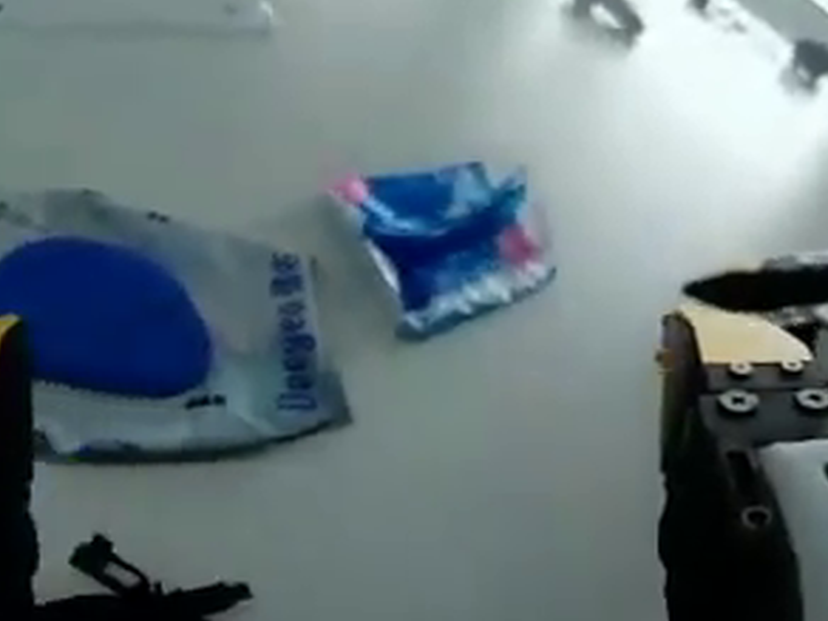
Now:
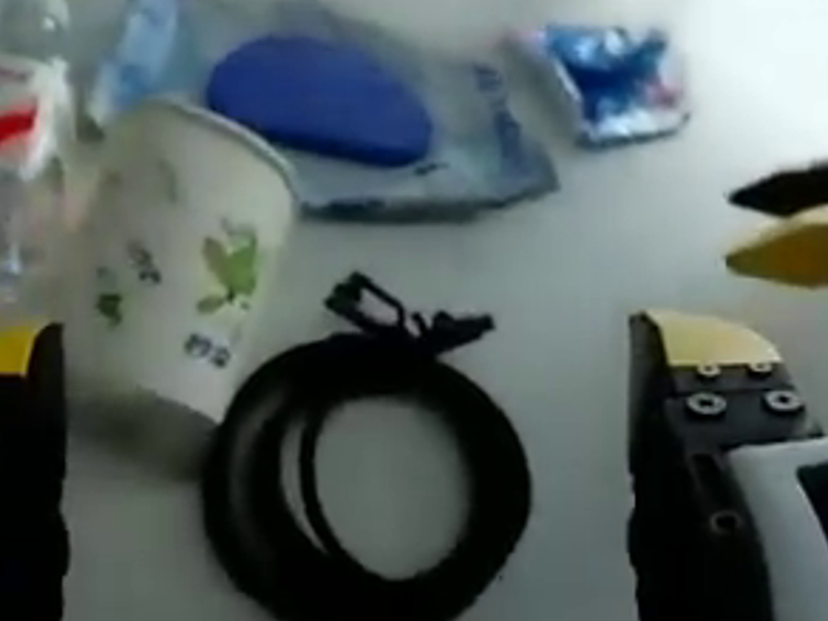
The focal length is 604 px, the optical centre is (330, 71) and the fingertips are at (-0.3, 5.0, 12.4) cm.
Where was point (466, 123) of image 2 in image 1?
[252, 337]
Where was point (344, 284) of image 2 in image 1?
[87, 545]
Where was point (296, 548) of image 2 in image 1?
out of view
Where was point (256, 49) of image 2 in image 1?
[23, 258]
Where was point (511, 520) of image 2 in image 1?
out of view
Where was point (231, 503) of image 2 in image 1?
out of view
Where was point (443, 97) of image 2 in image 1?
[232, 301]
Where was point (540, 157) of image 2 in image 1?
[330, 383]
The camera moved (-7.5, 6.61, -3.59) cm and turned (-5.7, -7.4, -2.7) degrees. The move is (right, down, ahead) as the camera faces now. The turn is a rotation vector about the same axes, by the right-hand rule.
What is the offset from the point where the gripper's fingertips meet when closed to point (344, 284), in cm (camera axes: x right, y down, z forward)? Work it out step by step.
In image 1: (87, 545)
Lens distortion: too large to triangulate
Estimated depth: about 20.6 cm
Right of the camera: about 0.5 cm
Down from the camera: about 7.6 cm
From the fingertips = (right, down, depth) - fingertips = (0.5, 7.6, 20.6) - (-0.3, 5.0, 12.4) = (0.8, 2.6, 8.2) cm
If I closed now, would that point be between the fingertips? no
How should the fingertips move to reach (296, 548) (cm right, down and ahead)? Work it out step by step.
In image 1: out of view, so can't triangulate
Estimated depth: about 13.5 cm
Right of the camera: about -1.0 cm
Down from the camera: about 13.9 cm
From the fingertips = (right, down, depth) - fingertips = (-1.0, 13.9, 13.5) - (-0.3, 5.0, 12.4) = (-0.7, 8.9, 1.1) cm
If I closed now, would that point be between the fingertips? no
